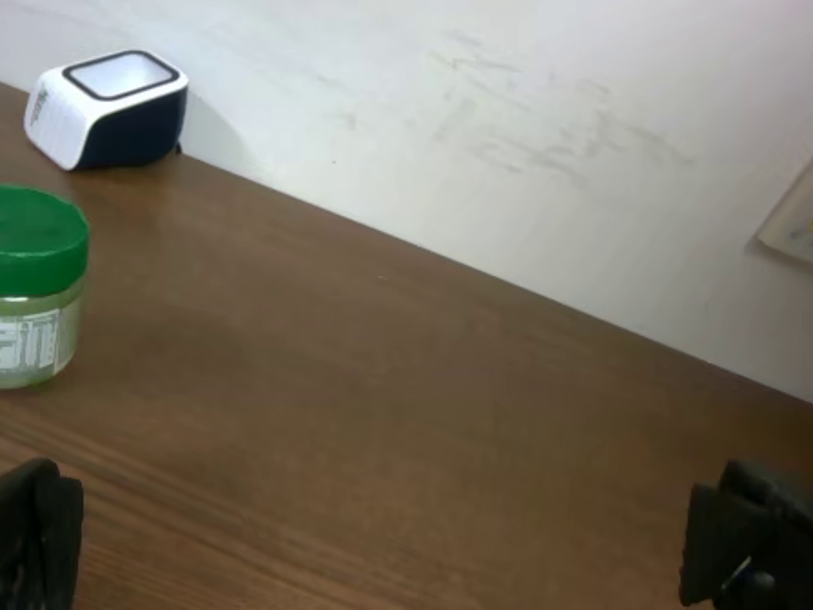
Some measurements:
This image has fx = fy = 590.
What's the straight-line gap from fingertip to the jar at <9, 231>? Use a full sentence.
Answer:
From the end effector fingertips to the jar at <9, 231> it is 24.0 cm.
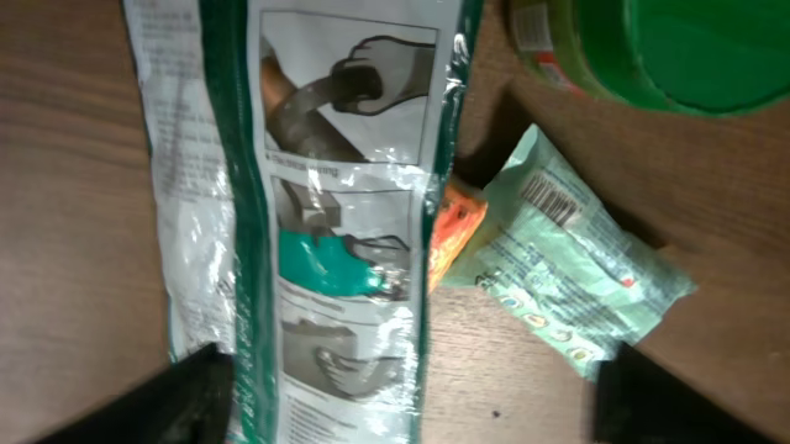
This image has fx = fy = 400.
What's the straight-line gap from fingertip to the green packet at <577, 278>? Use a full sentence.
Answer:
From the end effector fingertips to the green packet at <577, 278> it is 11.9 cm.
